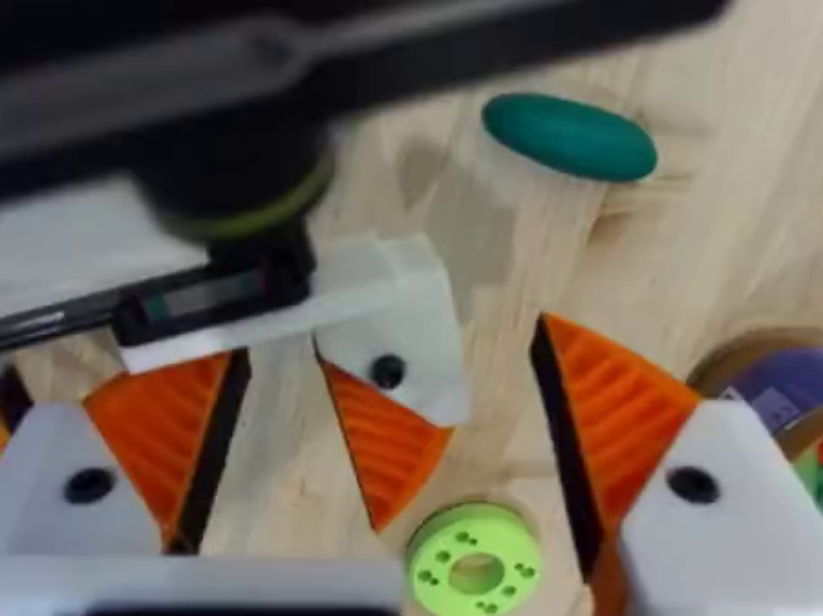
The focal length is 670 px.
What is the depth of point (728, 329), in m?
0.401
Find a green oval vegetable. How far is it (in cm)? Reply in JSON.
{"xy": [569, 134], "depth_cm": 31.6}
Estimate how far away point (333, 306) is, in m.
0.189
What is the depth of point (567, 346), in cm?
16.1
